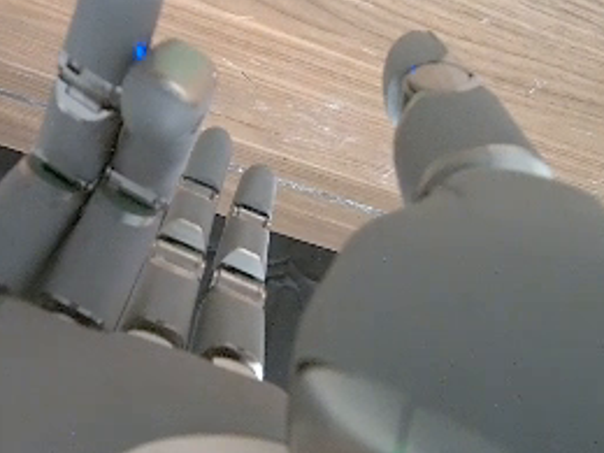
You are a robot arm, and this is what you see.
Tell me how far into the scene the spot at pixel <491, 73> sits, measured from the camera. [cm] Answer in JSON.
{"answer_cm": 28}

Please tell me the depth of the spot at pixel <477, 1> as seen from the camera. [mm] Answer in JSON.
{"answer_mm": 226}

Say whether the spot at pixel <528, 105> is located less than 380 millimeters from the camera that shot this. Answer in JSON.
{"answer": true}

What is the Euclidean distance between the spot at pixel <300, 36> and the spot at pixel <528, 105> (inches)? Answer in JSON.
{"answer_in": 5}

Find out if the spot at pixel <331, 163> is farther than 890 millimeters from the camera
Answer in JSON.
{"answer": false}

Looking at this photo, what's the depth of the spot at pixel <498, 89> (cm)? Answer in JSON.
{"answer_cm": 29}

